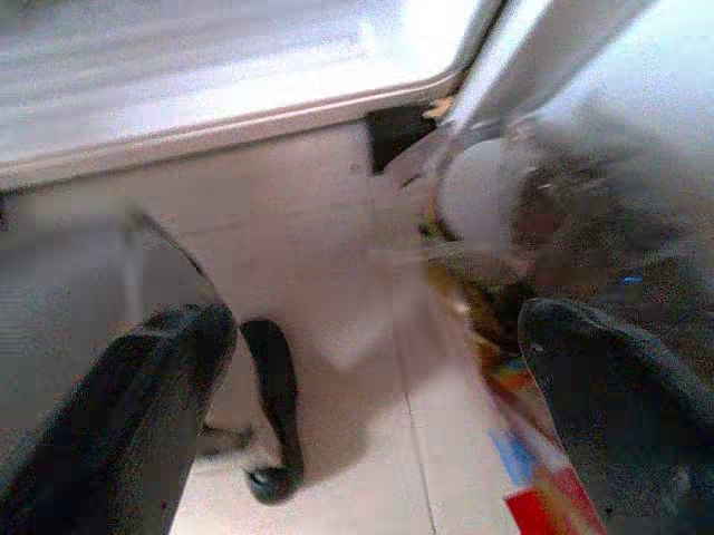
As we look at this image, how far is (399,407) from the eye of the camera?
0.542m

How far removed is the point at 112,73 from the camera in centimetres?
43.2

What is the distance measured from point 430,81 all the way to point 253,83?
17.2 cm

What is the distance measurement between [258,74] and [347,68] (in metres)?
0.087

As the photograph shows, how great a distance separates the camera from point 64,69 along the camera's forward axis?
43.1cm

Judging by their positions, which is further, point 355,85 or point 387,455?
point 387,455

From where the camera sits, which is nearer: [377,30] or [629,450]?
[629,450]

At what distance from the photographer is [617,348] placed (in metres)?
0.073

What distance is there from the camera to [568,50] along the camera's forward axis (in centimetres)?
26.5

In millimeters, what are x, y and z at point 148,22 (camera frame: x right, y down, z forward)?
(-200, -230, 428)

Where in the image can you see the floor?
[334, 268]

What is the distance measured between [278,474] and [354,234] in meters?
0.291

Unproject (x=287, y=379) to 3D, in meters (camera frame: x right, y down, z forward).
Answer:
(-0.084, 0.137, 0.531)

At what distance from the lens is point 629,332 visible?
0.076m

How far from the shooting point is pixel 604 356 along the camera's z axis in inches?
2.95

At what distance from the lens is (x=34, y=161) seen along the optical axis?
457mm

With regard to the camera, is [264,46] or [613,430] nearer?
[613,430]
